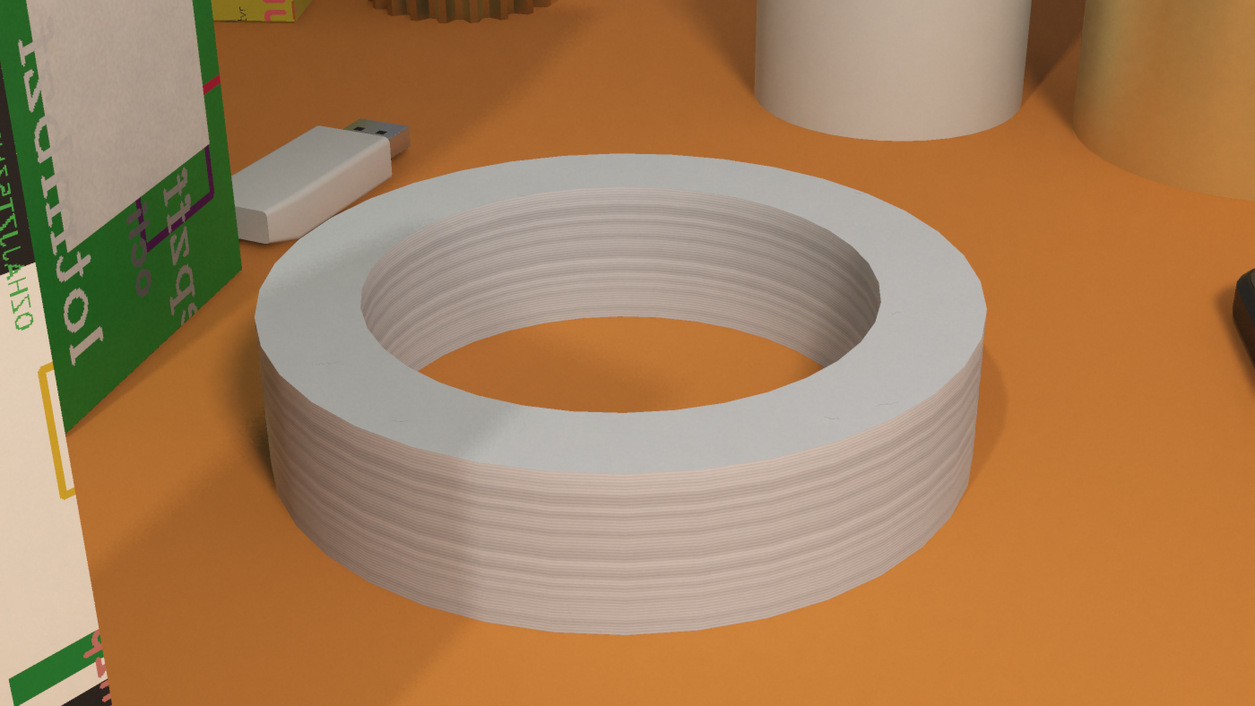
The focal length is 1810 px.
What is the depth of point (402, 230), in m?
0.285
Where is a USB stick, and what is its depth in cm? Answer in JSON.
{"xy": [314, 178], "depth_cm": 34.3}
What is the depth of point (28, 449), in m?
0.151
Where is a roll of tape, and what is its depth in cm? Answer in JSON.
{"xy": [633, 481], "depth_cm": 22.0}
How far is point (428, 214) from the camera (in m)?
0.290
